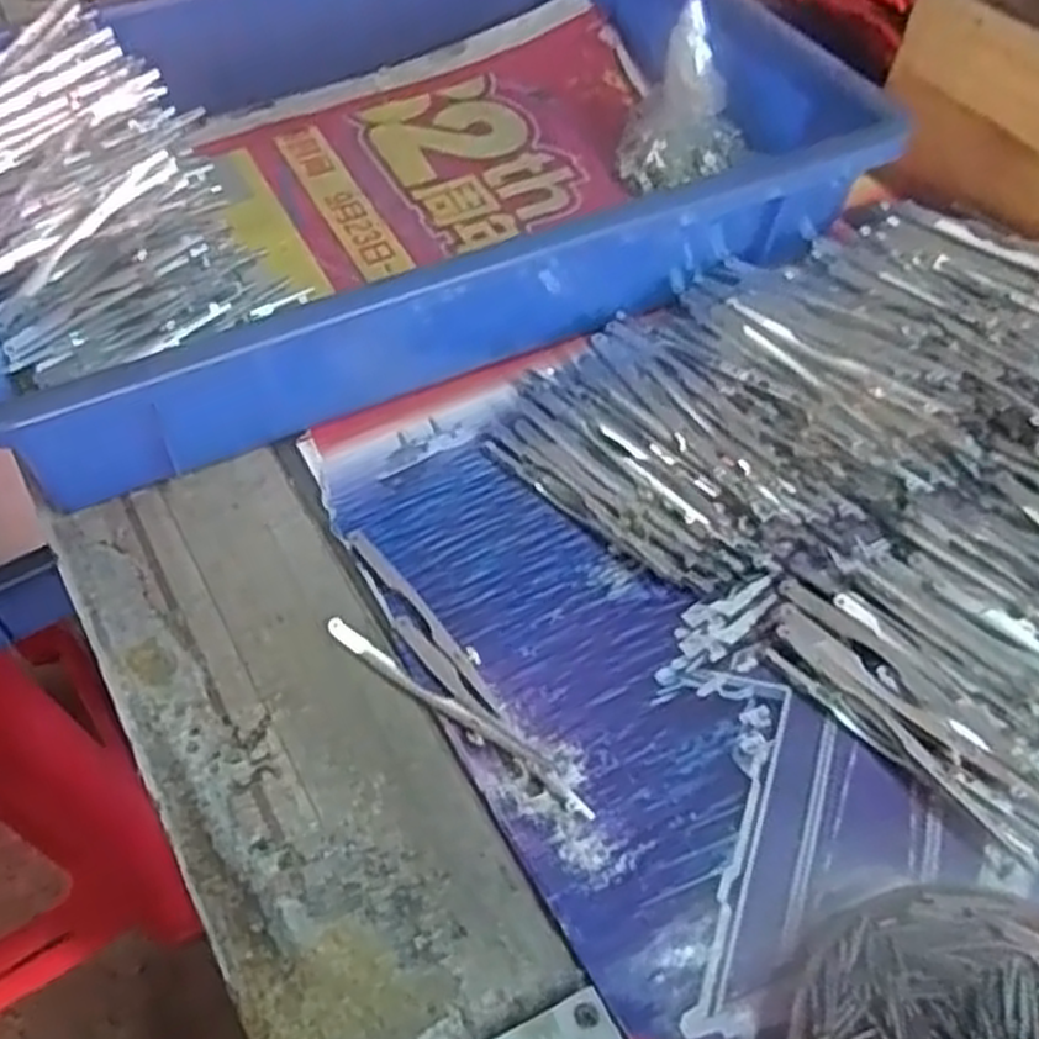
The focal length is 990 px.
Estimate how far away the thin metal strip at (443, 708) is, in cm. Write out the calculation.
Opposite edges: (327, 623), (594, 814)
Real span ≈ 12.1 cm
Span in the image = √((594 − 327)² + (814 − 623)²) = 328 px
Distance = focal length × real span / span in the image = 990 × 12.1 / 328 = 36.5 cm
